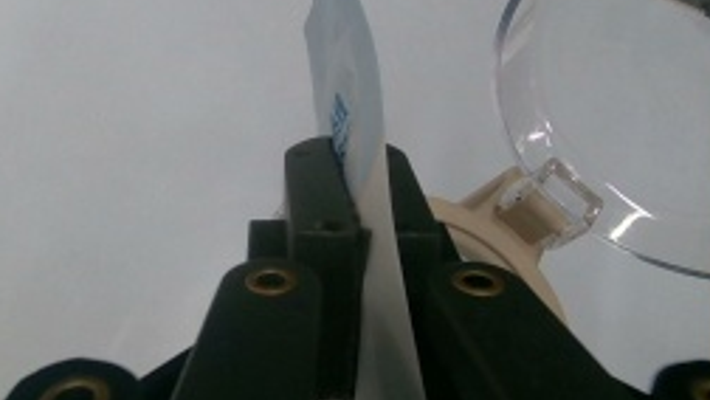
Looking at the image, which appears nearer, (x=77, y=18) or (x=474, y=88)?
(x=77, y=18)

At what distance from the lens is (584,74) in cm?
30.6

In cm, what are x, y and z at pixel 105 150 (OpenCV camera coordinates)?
(-9.6, -1.9, 22.6)

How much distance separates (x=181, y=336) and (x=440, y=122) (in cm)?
14.2

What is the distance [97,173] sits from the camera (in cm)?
22.3

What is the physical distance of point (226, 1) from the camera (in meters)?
0.262

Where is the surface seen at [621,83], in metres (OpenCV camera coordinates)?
(0.129, -0.057, 0.310)

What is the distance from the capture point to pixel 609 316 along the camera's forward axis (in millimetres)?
269

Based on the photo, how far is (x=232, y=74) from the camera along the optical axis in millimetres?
251

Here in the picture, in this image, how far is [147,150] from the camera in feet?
0.758

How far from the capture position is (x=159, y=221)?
0.734 ft

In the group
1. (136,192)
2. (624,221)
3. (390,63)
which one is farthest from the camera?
(390,63)

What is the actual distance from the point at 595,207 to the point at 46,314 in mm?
176

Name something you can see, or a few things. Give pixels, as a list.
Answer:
- pouch (350, 119)

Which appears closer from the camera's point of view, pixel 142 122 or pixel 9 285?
pixel 9 285

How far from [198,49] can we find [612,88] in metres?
0.198

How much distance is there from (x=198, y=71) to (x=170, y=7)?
33mm

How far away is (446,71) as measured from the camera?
0.282 m
